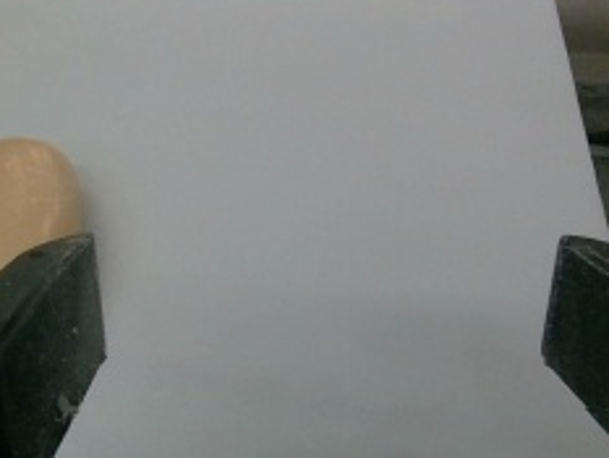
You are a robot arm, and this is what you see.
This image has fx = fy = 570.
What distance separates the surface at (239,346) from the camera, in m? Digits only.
0.148
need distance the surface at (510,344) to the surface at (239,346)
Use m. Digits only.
0.069
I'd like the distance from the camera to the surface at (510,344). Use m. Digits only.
0.145
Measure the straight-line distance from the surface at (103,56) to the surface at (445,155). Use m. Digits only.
0.187
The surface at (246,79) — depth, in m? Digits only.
0.254
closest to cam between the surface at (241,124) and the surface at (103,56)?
surface at (241,124)
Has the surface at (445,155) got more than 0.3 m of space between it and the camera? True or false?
false
